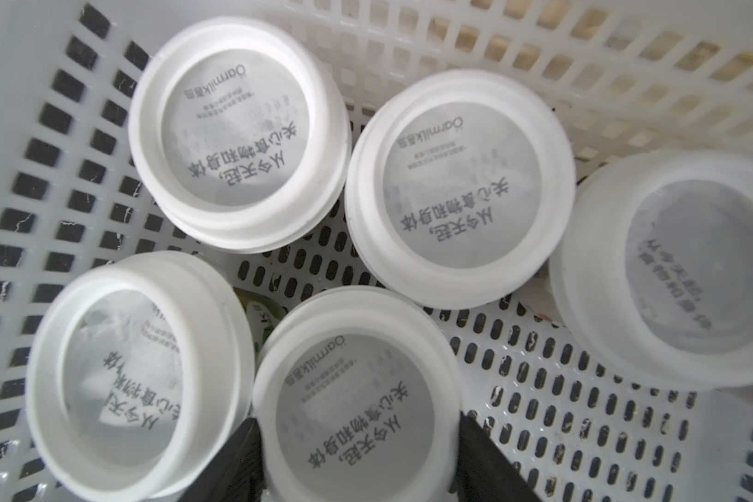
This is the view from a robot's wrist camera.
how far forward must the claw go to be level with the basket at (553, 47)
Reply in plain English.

The gripper's remaining advance to be level with the basket at (553, 47) is 6 cm.

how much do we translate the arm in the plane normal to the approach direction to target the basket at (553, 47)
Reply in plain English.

Aligning the claw with the basket at (553, 47) in the end effector's frame takes 6 cm to the right and 10 cm up.

